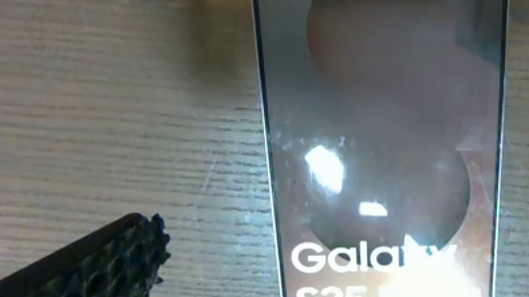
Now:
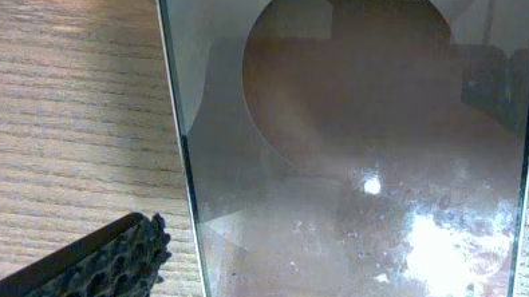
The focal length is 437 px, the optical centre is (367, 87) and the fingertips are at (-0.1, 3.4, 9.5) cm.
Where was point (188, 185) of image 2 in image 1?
[262, 115]
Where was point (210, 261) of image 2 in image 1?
[277, 173]
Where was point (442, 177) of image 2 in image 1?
[442, 101]
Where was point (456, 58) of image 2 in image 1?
[450, 14]
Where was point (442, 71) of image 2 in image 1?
[442, 23]
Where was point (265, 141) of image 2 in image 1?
[319, 79]
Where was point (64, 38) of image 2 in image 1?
[176, 12]
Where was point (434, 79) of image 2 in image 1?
[436, 29]
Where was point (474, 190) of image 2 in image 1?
[468, 107]
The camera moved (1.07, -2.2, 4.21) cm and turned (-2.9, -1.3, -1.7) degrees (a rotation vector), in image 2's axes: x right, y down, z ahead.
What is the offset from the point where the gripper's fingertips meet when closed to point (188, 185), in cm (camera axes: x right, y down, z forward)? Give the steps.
Match in image 1: (262, 115)
Lens distortion: small
Without the rotation = (262, 115) rotated by (2.9, 1.3, 1.7) degrees = (272, 90)
Disparity in y = 90 - 185 = -95 px
Pixels from centre = 90 - 87 = 3 px
Depth = (focal length · move down - pixels from centre · move ahead) / disparity = (437 · (-2.2) - 3 · 4.21) / (-95) = (-961.4 - 12.63) / (-95) = -974.03 / (-95) = 10.3 cm
Right of the camera = (x - centre x) · depth / focal length = (188 - 367) · 10.3 / 437 = -4.2 cm
Down from the camera = (y - centre y) · depth / focal length = (185 - 87) · 10.3 / 437 = 2.3 cm
Offset = (right, down, depth) - fingertips = (-4.2, 2.3, 10.3) - (-0.1, 3.4, 9.5) = (-4.1, -1.1, 0.8) cm
Is that point where the fingertips would close? maybe
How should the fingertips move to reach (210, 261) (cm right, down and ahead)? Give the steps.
Match in image 1: (277, 173)
Lens distortion: small
Without the rotation = (277, 173) rotated by (2.9, 1.3, 1.7) degrees = (286, 147)
Disparity in y = 147 - 261 = -114 px
Pixels from centre = 147 - 87 = 60 px
Depth = (focal length · move down - pixels from centre · move ahead) / disparity = (437 · (-2.2) - 60 · 4.21) / (-114) = (-961.4 - 252.6) / (-114) = -1214 / (-114) = 10.6 cm
Right of the camera = (x - centre x) · depth / focal length = (210 - 367) · 10.6 / 437 = -3.8 cm
Down from the camera = (y - centre y) · depth / focal length = (261 - 87) · 10.6 / 437 = 4.2 cm
Offset = (right, down, depth) - fingertips = (-3.8, 4.2, 10.6) - (-0.1, 3.4, 9.5) = (-3.7, 0.8, 1.1) cm
Is that point where the fingertips would close? maybe
